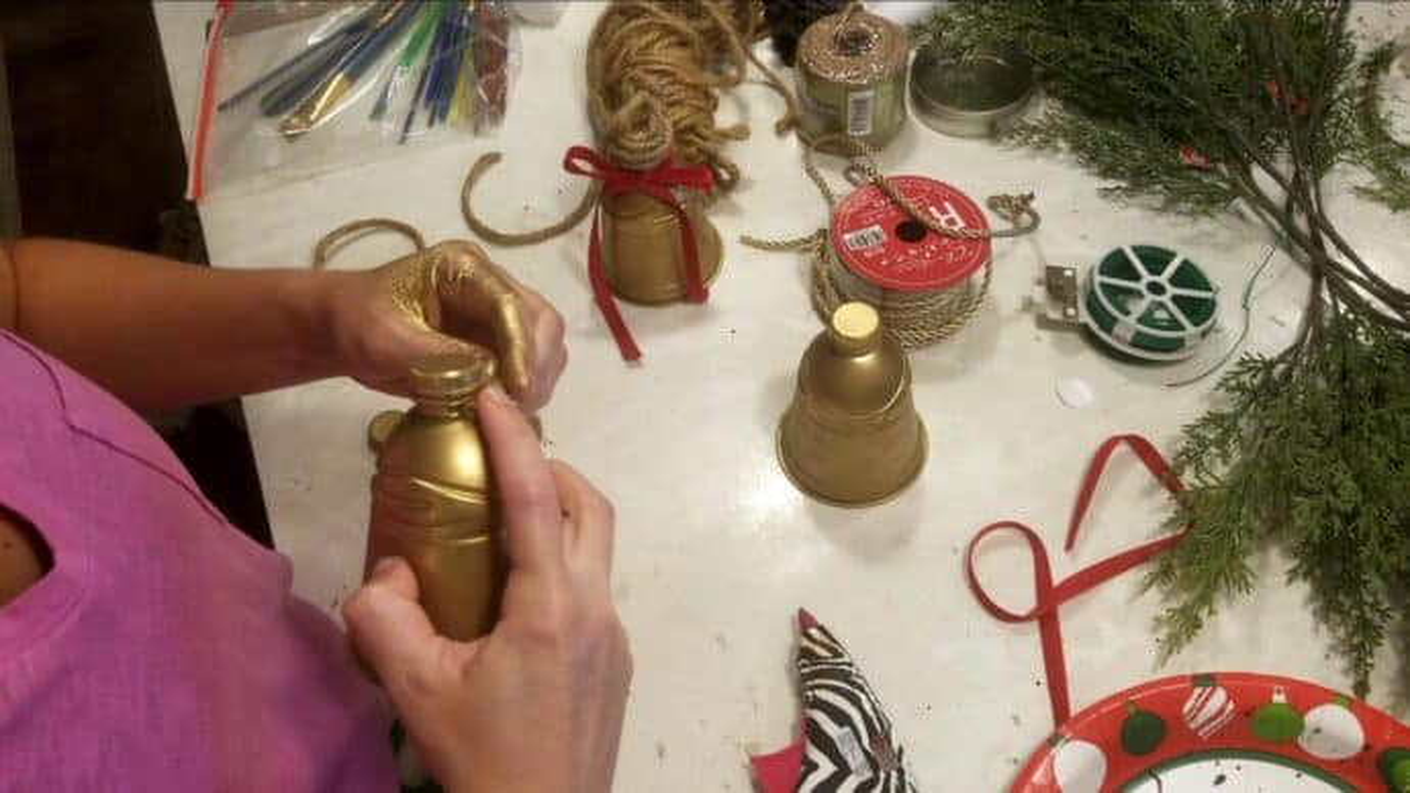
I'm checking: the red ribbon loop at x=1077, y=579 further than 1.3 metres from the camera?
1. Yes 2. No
2

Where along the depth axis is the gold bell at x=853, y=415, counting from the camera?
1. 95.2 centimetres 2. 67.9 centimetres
2

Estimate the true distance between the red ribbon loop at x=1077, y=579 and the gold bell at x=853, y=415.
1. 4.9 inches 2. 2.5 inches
1

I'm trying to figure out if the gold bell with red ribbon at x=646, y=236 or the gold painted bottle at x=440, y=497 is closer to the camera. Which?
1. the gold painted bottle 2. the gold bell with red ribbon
1

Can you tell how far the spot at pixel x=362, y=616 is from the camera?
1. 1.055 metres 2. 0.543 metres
2

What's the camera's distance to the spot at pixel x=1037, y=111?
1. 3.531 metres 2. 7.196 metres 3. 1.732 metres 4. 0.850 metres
4

